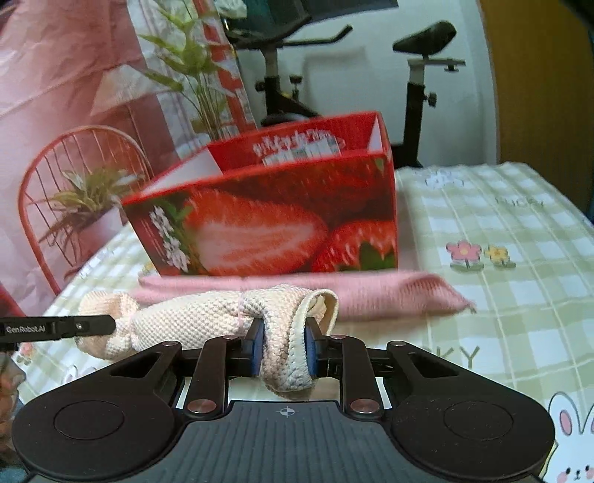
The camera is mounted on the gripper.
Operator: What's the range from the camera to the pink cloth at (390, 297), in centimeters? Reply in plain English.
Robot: Seen from the camera, the pink cloth at (390, 297) lies at a depth of 20.3 cm.
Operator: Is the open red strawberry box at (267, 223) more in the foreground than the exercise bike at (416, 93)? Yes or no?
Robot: yes
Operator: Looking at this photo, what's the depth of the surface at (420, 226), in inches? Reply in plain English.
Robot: From the lens, the surface at (420, 226) is about 12.3 in away.
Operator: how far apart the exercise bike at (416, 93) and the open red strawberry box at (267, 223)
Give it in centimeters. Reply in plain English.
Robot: In the real scene, the exercise bike at (416, 93) and the open red strawberry box at (267, 223) are separated by 85.8 cm, point to point.
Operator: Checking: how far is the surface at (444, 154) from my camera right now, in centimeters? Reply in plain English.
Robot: The depth of the surface at (444, 154) is 105.4 cm.
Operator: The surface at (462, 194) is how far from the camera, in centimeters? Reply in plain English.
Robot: From the lens, the surface at (462, 194) is about 34.9 cm away.
